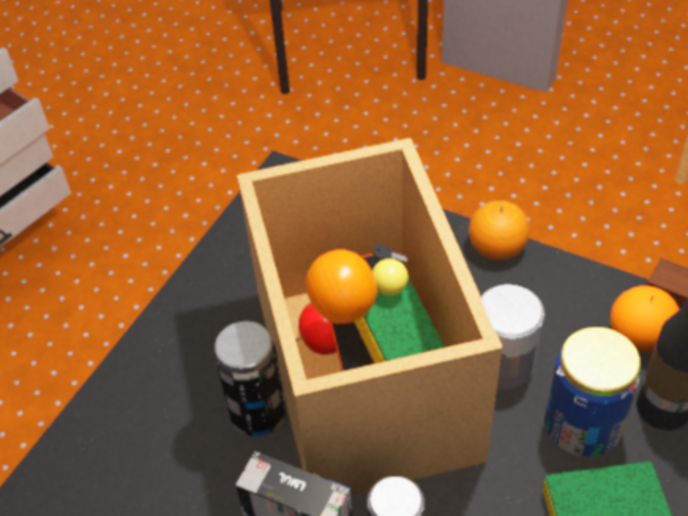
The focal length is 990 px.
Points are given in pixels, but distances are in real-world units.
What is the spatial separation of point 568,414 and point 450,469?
145 millimetres

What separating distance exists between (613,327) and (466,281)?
10.79 inches

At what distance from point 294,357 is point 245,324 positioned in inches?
5.50

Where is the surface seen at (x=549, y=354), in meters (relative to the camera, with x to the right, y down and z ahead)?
(0.246, 0.115, 1.197)

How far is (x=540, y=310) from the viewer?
1104 mm

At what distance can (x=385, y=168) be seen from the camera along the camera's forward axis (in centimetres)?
113.7

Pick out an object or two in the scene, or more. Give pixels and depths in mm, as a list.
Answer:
- can [515, 332]: 1086 mm
- jar [592, 392]: 1012 mm

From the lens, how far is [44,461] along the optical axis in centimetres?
113.0

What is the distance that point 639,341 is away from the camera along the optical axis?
45.39 inches

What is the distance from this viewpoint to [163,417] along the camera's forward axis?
1.162 m

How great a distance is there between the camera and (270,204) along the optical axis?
3.720ft

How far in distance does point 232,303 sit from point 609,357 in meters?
0.481

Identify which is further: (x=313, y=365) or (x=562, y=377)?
(x=313, y=365)

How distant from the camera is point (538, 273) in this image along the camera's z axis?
1278 millimetres

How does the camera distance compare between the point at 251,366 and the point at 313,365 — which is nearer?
the point at 251,366

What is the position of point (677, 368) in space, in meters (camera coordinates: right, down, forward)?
(0.343, 0.114, 1.037)

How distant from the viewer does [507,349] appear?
110.2cm
